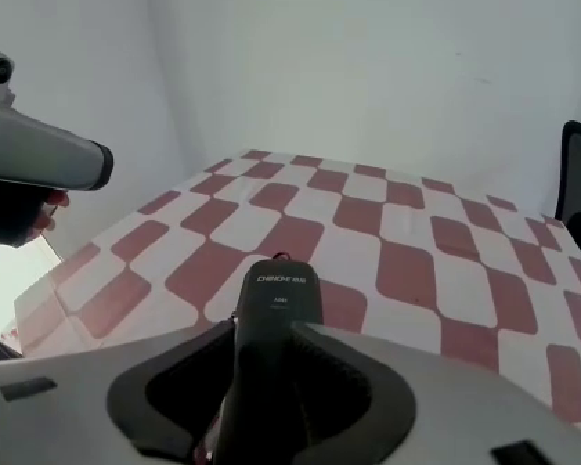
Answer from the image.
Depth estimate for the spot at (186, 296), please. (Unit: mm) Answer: Close to 195 mm.
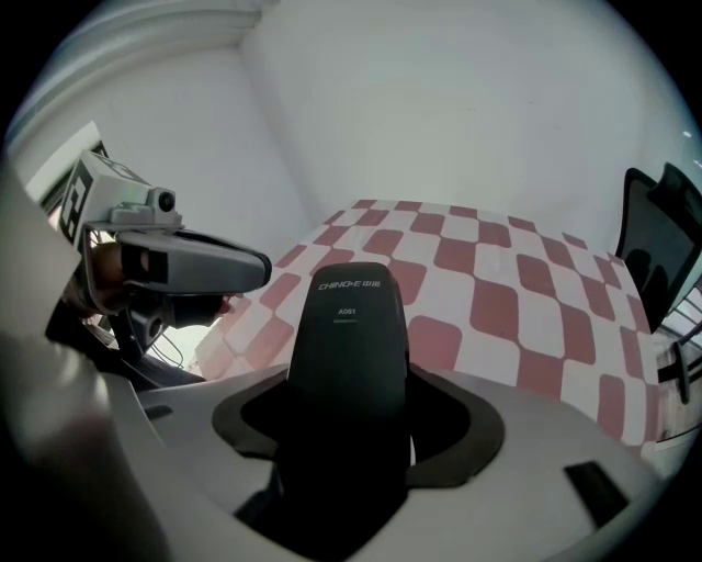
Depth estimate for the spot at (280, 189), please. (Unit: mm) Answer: Close to 1167 mm.
